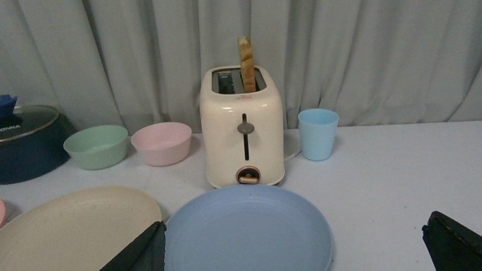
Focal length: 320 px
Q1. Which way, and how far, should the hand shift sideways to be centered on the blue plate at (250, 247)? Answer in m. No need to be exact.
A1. 0.02m to the left

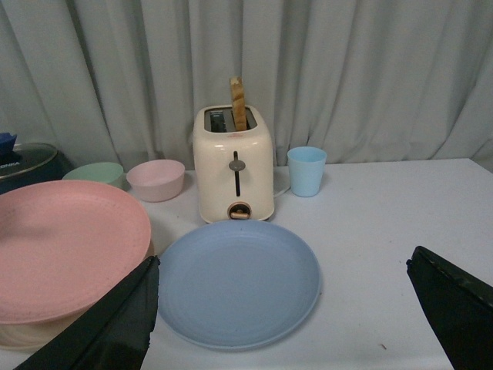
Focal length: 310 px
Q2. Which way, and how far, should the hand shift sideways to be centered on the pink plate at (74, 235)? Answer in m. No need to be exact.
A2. 0.25m to the left

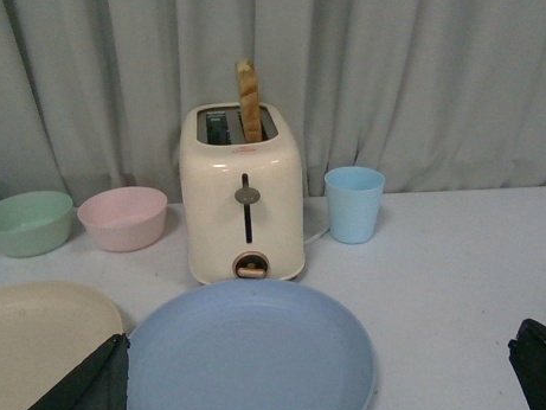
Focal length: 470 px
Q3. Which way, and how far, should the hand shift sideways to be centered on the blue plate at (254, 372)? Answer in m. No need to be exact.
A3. 0.02m to the left

